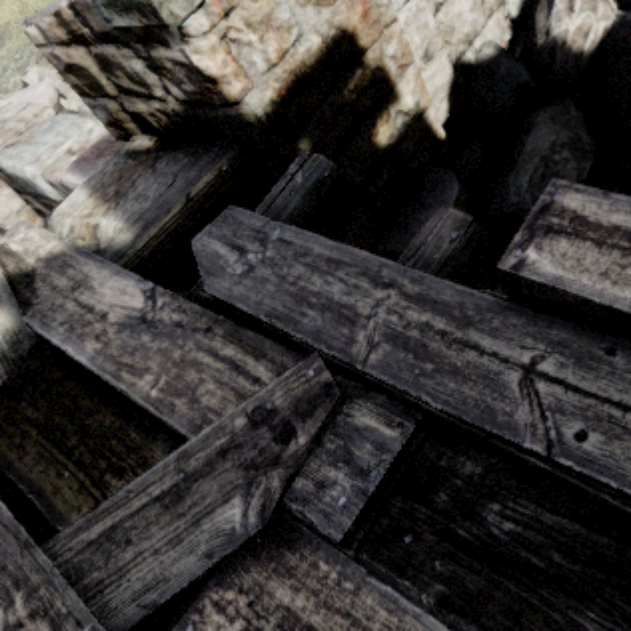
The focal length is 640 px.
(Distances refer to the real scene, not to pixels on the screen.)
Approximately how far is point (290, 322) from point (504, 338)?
2.33 ft

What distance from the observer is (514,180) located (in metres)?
4.49

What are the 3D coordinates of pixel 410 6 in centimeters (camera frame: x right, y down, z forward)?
(60, -199, 383)

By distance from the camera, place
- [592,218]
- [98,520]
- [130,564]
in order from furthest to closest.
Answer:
[98,520], [130,564], [592,218]

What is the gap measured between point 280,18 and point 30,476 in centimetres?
212

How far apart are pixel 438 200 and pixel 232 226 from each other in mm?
1746

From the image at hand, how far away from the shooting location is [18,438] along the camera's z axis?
8.04ft

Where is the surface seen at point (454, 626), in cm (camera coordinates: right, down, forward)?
(31, 64, 145)

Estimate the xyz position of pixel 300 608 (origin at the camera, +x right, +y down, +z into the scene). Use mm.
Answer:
(-16, 650, 1611)

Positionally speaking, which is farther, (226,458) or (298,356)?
(298,356)

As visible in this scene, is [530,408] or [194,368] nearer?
[530,408]

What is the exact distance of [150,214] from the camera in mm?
3029

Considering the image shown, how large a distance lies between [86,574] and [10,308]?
134 cm

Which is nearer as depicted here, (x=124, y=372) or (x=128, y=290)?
(x=124, y=372)

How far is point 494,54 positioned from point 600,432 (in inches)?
163

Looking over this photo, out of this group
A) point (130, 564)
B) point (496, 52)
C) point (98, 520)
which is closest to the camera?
point (130, 564)

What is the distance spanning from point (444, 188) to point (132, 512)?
8.91ft

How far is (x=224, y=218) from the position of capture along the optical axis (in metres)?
2.63

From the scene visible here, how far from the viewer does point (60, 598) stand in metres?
1.84

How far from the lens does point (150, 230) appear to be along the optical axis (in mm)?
2998

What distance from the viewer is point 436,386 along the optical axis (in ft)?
5.74

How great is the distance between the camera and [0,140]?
744 centimetres

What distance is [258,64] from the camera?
2.93 meters
